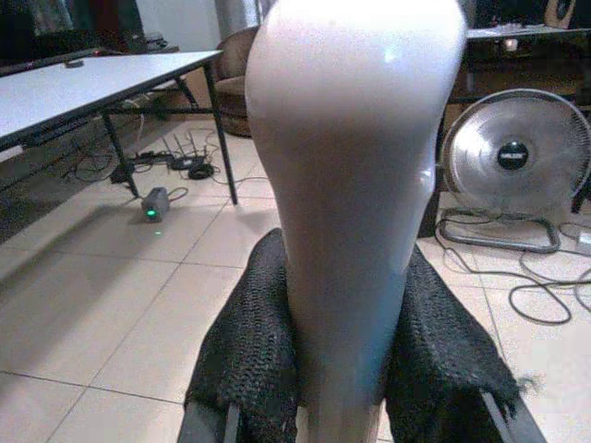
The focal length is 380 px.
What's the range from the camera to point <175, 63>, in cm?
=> 119.9 cm
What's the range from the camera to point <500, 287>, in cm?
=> 108.0 cm
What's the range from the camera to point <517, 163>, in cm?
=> 113.0 cm
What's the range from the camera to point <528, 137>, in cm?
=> 114.5 cm
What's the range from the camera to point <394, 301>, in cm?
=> 6.2 cm
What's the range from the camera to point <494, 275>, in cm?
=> 112.5 cm
